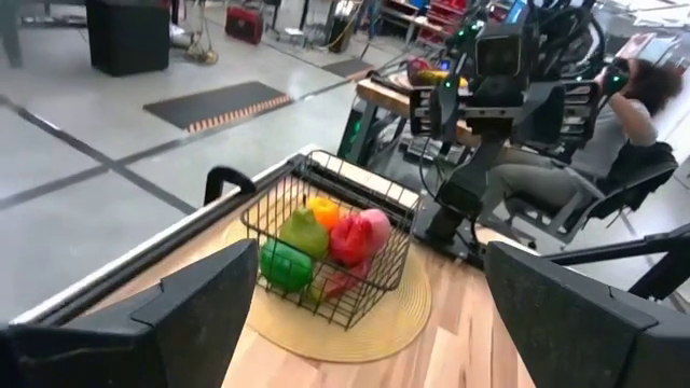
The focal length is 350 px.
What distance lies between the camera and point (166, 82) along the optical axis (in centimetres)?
306.6

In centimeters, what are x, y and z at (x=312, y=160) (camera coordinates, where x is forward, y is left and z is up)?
(84.0, 8.4, 8.8)

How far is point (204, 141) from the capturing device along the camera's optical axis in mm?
2444

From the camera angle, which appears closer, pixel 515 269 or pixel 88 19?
pixel 515 269

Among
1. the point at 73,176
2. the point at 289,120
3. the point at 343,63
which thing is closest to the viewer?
the point at 73,176

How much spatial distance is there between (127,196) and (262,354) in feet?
5.566

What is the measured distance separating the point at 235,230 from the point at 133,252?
0.156m

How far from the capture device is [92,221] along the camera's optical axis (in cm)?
157.8

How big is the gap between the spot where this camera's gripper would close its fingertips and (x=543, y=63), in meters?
0.384

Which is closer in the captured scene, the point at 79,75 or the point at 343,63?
the point at 79,75

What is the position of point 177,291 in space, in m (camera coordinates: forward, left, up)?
(0.069, 0.034, -0.019)

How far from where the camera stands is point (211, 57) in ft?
12.246

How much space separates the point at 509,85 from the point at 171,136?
2.439m

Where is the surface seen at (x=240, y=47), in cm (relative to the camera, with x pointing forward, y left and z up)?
(451.2, 137.9, 193.5)

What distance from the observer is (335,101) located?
390.1 centimetres

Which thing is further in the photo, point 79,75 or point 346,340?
point 79,75

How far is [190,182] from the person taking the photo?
202.2cm

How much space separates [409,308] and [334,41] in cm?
542.8

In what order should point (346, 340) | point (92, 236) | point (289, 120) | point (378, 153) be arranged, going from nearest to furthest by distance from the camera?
point (346, 340) → point (92, 236) → point (378, 153) → point (289, 120)

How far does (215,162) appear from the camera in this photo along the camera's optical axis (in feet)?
7.462

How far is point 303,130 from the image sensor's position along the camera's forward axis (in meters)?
3.053

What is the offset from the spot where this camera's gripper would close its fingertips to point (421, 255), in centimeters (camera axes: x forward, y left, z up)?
(57.9, -13.6, -9.7)

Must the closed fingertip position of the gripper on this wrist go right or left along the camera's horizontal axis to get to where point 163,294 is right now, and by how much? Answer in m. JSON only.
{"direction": "left", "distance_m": 0.046}

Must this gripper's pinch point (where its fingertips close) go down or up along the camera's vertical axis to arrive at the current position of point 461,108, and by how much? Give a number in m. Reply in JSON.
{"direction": "up", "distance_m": 0.122}

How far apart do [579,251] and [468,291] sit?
0.219m

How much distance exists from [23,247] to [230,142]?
1.380 metres

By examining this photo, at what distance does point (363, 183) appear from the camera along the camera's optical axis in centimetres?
83.8
